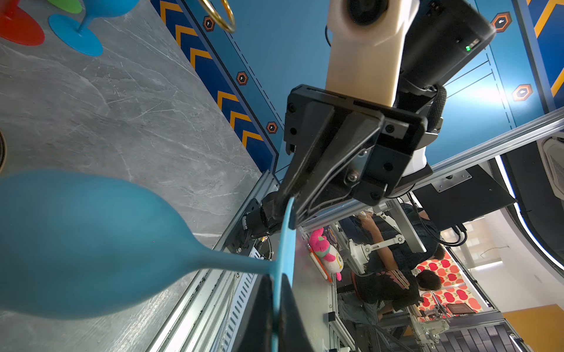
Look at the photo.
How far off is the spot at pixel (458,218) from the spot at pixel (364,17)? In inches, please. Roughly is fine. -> Estimated: 37 inches.
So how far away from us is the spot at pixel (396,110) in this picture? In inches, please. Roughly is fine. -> The spot at pixel (396,110) sits about 5 inches away.
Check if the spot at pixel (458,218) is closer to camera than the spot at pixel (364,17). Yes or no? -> no
